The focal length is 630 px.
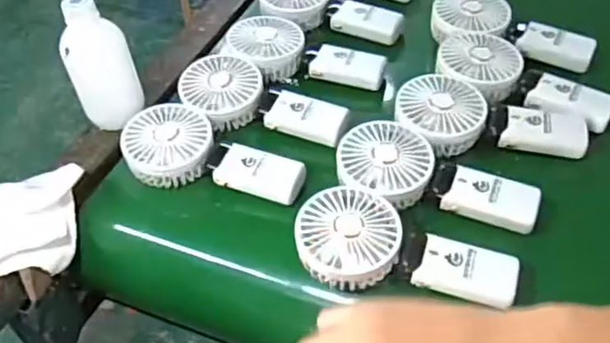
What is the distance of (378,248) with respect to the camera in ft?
1.71

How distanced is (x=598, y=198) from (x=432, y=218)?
0.16 m

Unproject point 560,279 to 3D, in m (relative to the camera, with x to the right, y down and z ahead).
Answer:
(0.225, 0.095, 0.555)

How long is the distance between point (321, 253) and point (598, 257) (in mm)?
254

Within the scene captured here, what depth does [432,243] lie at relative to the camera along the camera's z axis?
529mm

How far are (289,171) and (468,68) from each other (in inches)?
8.79

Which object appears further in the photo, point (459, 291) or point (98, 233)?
point (98, 233)

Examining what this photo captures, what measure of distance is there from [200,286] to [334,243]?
17.5cm

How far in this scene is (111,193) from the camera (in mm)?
644

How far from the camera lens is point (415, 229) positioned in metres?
0.59

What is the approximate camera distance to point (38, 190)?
0.59m

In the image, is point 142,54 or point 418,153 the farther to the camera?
point 142,54

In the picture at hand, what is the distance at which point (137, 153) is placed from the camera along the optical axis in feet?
2.03

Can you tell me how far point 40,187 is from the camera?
1.946 feet

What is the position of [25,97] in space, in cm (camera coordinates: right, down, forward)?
(-86.2, -22.9, 194.1)

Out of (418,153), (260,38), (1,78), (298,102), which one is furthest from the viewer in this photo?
(1,78)

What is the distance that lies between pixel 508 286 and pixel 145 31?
1.83 m

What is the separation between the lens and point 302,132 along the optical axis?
25.61 inches

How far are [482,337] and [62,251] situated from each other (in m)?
0.42

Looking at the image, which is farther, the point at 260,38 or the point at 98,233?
the point at 260,38

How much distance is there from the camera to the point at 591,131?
24.89 inches

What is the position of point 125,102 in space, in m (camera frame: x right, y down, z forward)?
(-0.191, -0.074, 0.672)

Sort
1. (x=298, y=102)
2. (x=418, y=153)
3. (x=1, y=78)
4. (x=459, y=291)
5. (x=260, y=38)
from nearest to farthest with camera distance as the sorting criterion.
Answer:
(x=459, y=291)
(x=418, y=153)
(x=298, y=102)
(x=260, y=38)
(x=1, y=78)
